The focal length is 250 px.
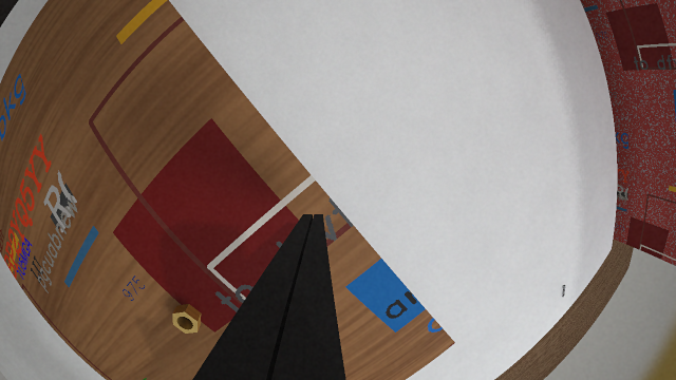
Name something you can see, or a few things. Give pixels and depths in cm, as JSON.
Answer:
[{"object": "nut", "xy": [183, 321], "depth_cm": 12.0}]

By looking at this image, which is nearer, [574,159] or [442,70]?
[442,70]

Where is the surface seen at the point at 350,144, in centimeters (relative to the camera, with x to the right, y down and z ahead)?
(0.6, -2.2, 12.3)

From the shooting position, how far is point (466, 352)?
182mm

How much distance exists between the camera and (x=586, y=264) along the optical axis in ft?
0.70

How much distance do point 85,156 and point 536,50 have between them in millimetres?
315

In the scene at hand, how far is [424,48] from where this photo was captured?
11.9 cm

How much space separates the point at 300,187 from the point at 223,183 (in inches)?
1.49

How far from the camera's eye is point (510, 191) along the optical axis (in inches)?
5.94

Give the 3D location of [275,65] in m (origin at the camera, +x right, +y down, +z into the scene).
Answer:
(-0.030, -0.059, 0.108)

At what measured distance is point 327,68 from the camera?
11.3cm

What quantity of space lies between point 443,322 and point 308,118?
17.0 centimetres

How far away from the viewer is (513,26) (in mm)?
127

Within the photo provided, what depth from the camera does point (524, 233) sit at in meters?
0.16

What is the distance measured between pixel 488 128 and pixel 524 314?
7.95 inches

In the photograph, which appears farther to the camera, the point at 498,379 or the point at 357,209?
the point at 498,379

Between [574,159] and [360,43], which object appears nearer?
[360,43]

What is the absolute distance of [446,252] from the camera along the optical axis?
5.85 inches
